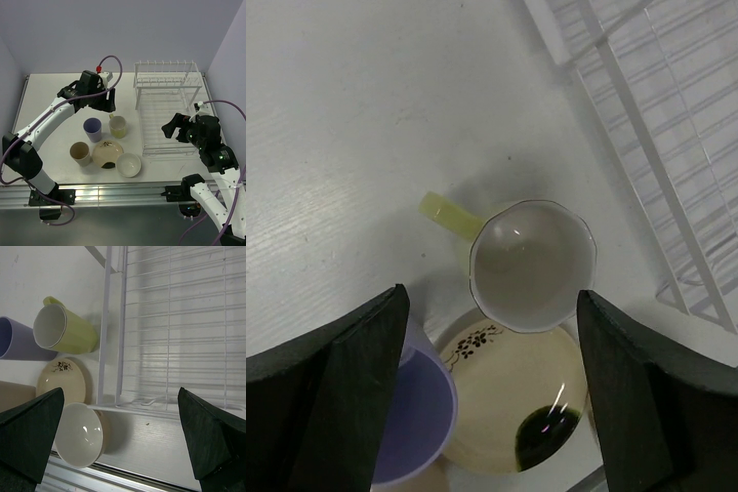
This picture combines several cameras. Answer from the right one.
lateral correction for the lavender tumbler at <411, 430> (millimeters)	left: 55
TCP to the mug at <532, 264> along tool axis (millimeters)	125
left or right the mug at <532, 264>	right
